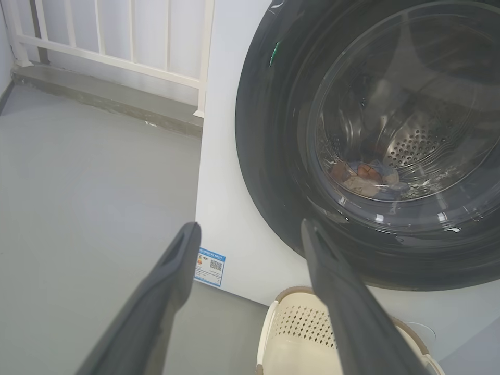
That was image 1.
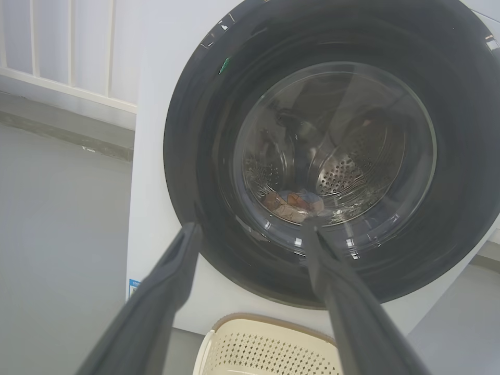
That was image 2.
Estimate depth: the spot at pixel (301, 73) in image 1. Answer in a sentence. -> Along the camera's viewing axis, the spot at pixel (301, 73) in image 1 is 31.0 cm out.
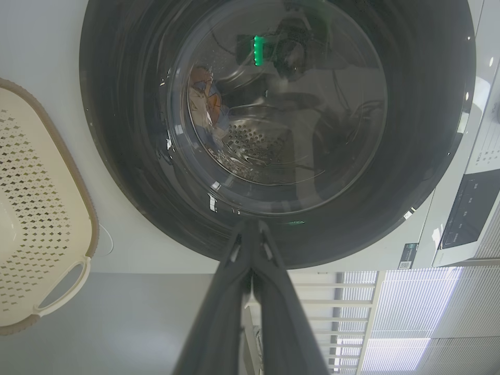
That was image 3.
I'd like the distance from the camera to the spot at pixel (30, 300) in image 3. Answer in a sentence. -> From the lens, the spot at pixel (30, 300) in image 3 is about 33.8 cm away.
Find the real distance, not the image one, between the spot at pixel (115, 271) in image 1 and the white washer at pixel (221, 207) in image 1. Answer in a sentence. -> A straight line from the spot at pixel (115, 271) in image 1 to the white washer at pixel (221, 207) in image 1 would be 33.9 cm long.
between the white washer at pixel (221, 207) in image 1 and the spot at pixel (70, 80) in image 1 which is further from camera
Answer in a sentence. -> Measured from the camera, the farther of the white washer at pixel (221, 207) in image 1 and the spot at pixel (70, 80) in image 1 is the spot at pixel (70, 80) in image 1.
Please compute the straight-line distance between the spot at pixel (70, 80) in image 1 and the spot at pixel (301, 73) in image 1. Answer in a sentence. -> Taking depth into account, the spot at pixel (70, 80) in image 1 and the spot at pixel (301, 73) in image 1 are 149.4 cm apart.
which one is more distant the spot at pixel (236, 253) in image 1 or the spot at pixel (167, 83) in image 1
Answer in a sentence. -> Between the spot at pixel (236, 253) in image 1 and the spot at pixel (167, 83) in image 1, the greater distance from the camera belongs to the spot at pixel (167, 83) in image 1.
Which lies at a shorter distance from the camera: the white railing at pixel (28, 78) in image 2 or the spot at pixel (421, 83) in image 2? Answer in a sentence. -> Between the white railing at pixel (28, 78) in image 2 and the spot at pixel (421, 83) in image 2, the one closer to the camera is the spot at pixel (421, 83) in image 2.
